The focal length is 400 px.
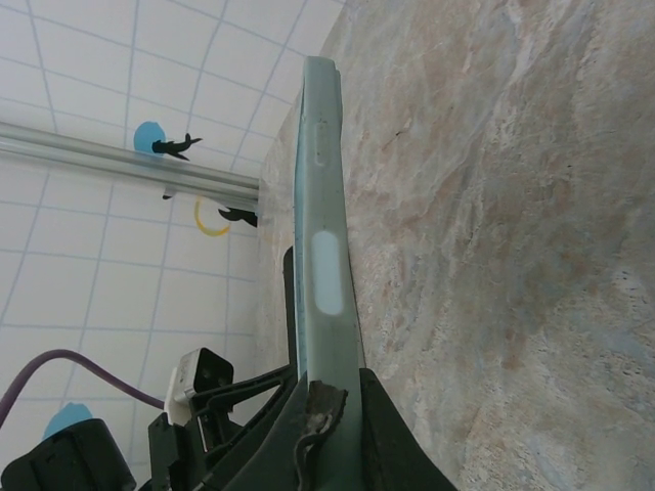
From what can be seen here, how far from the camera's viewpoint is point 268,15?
1.375ft

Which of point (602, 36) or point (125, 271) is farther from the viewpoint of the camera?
point (125, 271)

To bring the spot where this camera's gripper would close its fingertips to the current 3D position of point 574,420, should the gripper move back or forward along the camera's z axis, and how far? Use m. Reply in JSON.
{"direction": "forward", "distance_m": 0.038}

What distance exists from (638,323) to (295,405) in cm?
11.0

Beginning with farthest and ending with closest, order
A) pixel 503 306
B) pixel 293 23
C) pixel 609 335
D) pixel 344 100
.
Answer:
pixel 293 23 > pixel 344 100 > pixel 503 306 > pixel 609 335

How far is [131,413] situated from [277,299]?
0.758 feet

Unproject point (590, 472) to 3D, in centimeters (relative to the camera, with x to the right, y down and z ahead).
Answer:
(8.3, 7.2, 12.6)

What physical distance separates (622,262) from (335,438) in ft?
0.364

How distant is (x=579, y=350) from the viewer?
135 mm

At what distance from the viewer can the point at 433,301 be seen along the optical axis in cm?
20.8

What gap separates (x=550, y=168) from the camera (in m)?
0.156

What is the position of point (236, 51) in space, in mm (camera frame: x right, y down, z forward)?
(-108, -223, 456)

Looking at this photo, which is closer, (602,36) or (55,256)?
(602,36)

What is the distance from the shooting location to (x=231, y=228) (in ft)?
2.112

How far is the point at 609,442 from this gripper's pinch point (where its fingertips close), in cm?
9.2

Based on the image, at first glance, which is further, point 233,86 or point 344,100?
point 233,86

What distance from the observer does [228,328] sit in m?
0.570

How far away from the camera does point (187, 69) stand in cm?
47.2

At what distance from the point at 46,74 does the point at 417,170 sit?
18.76 inches

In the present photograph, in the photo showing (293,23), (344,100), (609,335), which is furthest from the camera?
(293,23)

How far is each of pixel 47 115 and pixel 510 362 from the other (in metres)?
0.616

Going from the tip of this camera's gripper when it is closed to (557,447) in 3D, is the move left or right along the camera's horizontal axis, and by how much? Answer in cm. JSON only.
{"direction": "right", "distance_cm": 7.6}

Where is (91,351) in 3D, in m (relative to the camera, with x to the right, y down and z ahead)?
(-0.293, 0.129, 0.485)

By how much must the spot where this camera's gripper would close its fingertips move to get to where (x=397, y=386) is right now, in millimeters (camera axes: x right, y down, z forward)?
(35, 44, 129)

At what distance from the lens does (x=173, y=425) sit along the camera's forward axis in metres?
0.260

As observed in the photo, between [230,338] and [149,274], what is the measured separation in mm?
143

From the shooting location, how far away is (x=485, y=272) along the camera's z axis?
0.179 meters
